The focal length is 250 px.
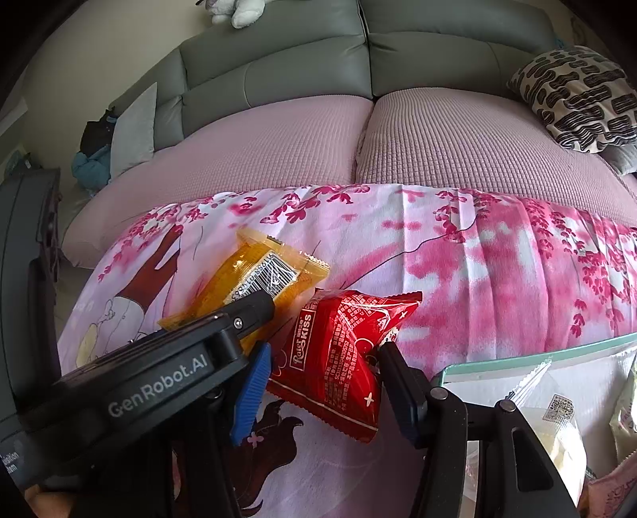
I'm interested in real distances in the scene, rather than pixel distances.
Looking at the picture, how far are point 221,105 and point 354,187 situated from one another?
803 millimetres

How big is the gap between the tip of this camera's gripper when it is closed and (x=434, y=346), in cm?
6.5

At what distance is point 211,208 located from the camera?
27.3cm

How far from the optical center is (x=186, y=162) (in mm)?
467

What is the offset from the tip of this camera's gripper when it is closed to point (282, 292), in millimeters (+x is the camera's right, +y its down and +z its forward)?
(-26, -30, 21)

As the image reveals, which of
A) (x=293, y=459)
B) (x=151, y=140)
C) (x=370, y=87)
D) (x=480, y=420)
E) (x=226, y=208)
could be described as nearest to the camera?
(x=480, y=420)

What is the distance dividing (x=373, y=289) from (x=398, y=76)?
738 mm

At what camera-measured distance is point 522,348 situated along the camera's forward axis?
111 millimetres

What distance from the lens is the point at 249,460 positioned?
0.371 ft

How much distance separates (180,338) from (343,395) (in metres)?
0.064

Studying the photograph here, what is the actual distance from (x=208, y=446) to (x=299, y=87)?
0.856 metres

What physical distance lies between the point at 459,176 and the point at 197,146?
621 millimetres

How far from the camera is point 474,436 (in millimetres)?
57

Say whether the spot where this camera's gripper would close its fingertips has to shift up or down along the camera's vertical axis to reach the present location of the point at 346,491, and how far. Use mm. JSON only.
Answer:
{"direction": "down", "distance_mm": 75}

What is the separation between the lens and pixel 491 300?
13.4cm

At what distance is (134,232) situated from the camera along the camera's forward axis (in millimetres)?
304

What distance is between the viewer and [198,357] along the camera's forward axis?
2.51 inches

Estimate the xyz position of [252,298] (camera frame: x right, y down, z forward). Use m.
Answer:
(-0.038, 0.009, 0.127)

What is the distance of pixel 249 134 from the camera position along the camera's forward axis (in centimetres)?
45.3

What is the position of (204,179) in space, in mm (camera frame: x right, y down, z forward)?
(-208, -179, 366)

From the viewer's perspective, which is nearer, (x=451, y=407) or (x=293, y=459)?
(x=451, y=407)

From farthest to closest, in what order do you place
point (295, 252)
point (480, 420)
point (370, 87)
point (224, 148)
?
point (370, 87), point (224, 148), point (295, 252), point (480, 420)

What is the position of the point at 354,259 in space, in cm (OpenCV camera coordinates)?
(2.3, -1.6, 17.8)

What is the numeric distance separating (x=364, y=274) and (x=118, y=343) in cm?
24.1

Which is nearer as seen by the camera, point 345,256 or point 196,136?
point 345,256

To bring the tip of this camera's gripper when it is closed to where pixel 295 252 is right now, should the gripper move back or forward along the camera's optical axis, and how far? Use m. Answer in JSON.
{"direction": "forward", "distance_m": 0.040}
